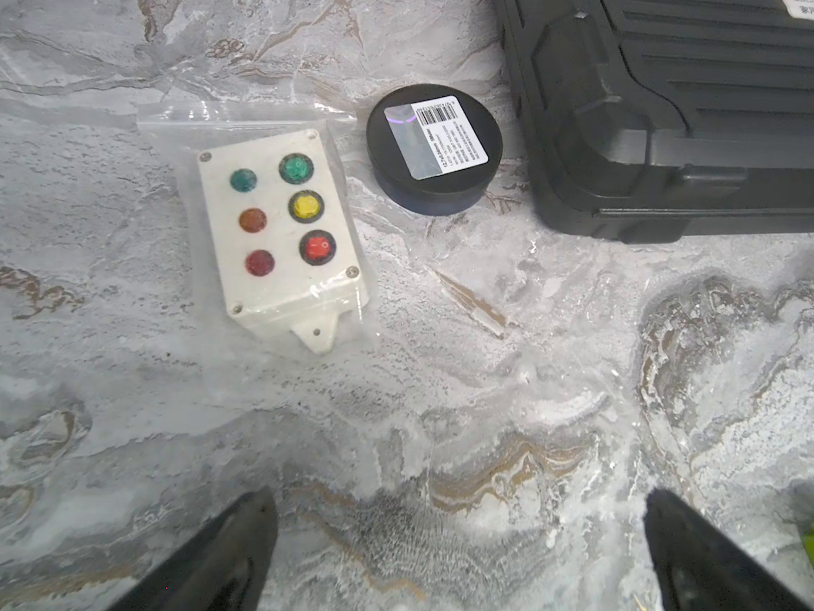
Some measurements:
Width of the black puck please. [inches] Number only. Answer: 3.1
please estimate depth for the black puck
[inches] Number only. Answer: 9.3
